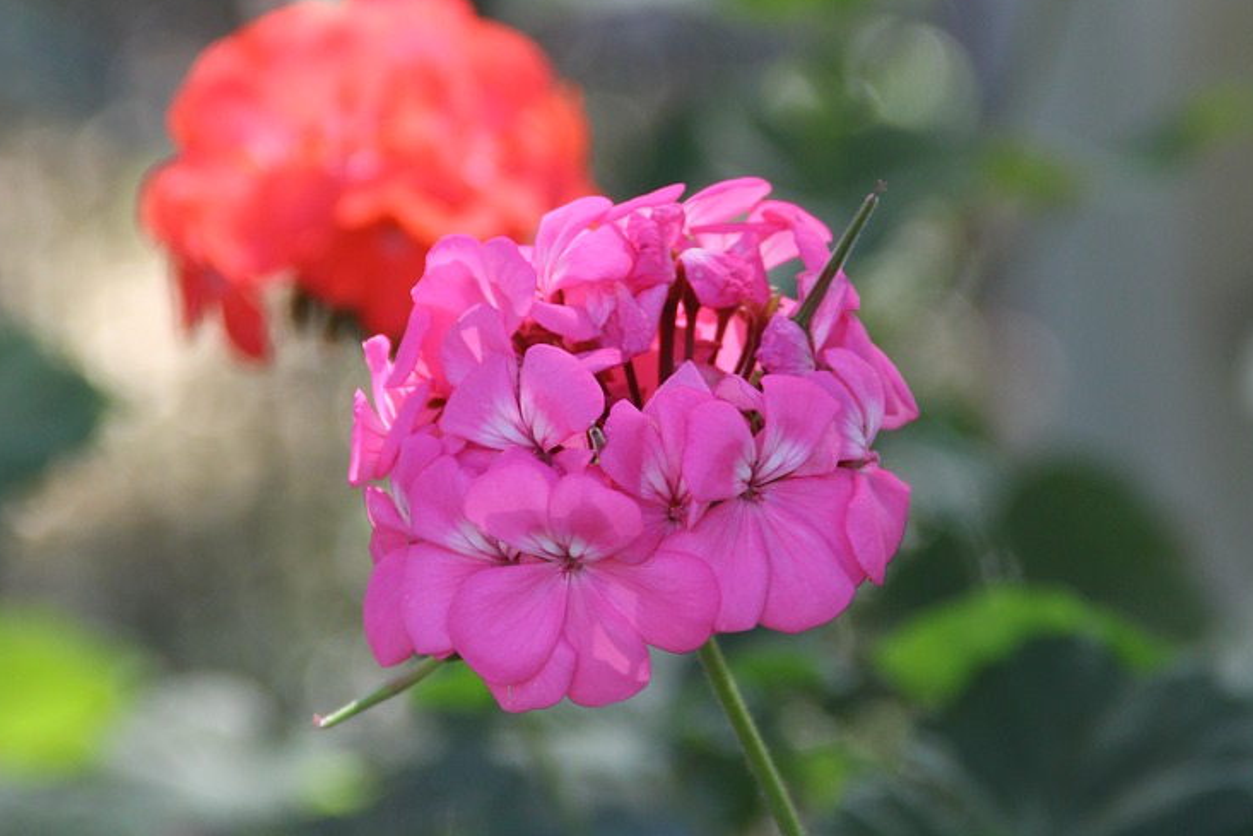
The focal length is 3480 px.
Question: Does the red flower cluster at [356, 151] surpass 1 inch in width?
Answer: Yes.

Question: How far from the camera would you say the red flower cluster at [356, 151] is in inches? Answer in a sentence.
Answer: That's 27.3 inches.

